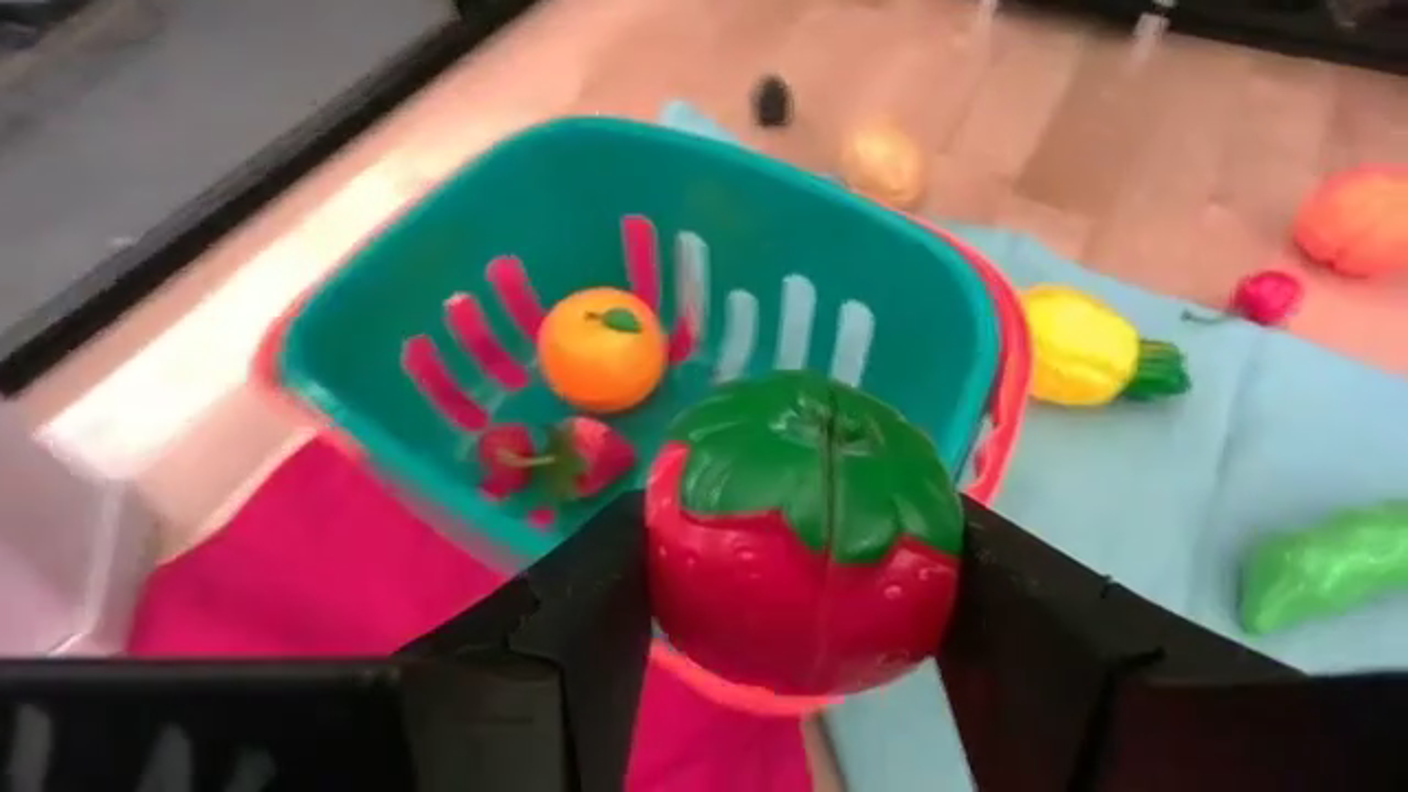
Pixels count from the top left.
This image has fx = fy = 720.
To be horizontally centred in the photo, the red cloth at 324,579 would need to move right.
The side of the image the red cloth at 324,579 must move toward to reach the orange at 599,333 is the right.
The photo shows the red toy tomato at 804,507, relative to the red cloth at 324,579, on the right.
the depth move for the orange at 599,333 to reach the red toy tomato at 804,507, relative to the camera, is closer
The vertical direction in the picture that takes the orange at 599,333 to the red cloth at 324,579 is down.
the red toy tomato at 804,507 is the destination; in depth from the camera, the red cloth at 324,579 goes closer
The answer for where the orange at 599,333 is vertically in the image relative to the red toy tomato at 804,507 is up.
